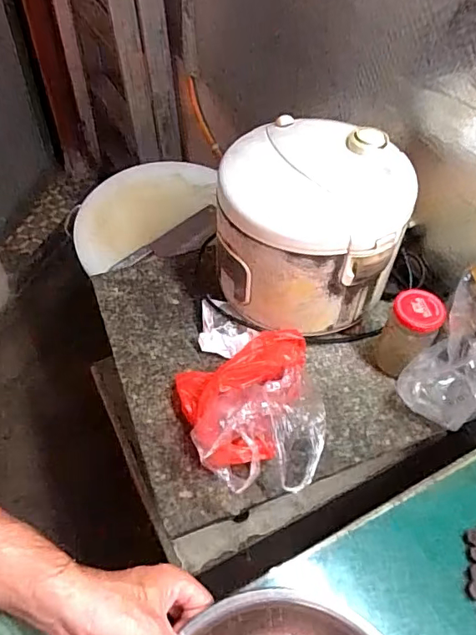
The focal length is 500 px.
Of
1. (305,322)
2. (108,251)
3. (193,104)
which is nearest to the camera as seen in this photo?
(305,322)

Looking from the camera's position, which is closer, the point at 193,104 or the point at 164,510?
the point at 164,510

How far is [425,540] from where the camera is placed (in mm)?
569

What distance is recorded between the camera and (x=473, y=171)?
0.657 metres

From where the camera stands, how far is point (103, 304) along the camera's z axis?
795mm

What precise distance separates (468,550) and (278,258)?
15.72 inches

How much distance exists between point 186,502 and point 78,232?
0.616 meters

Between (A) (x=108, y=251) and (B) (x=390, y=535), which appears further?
(A) (x=108, y=251)

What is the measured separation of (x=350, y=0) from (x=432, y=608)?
0.832m

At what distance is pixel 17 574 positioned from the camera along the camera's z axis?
36.0cm

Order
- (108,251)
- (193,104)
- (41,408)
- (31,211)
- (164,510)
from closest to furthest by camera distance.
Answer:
(164,510)
(108,251)
(193,104)
(41,408)
(31,211)

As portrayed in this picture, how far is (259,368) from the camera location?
619mm

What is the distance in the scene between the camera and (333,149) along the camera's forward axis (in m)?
0.651

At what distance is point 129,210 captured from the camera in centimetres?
104.2

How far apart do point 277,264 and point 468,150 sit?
0.936 feet

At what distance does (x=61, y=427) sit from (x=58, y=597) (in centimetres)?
121.2

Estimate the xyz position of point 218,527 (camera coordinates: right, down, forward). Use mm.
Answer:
(-29, 313, 743)

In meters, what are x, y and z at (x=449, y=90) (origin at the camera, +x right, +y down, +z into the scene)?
(0.277, -0.296, 0.651)

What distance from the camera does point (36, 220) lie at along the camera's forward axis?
184.8 centimetres

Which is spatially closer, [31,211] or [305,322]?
[305,322]

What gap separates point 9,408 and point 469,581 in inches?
53.56

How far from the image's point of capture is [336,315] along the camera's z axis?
2.277ft

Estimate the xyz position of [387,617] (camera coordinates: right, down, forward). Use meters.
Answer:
(0.155, 0.311, 0.515)
